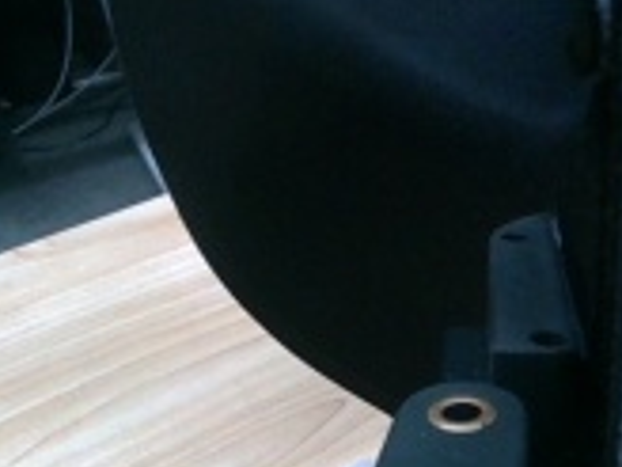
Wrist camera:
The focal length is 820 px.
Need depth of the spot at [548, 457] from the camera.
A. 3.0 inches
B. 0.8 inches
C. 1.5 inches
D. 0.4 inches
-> A
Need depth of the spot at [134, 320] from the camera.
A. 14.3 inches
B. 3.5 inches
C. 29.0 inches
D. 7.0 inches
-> A
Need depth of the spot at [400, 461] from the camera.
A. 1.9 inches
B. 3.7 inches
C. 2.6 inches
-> C
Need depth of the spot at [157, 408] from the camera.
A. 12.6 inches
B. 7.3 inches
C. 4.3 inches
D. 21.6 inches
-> A
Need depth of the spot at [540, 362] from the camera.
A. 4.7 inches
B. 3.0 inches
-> B
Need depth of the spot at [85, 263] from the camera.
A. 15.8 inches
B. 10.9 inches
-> A
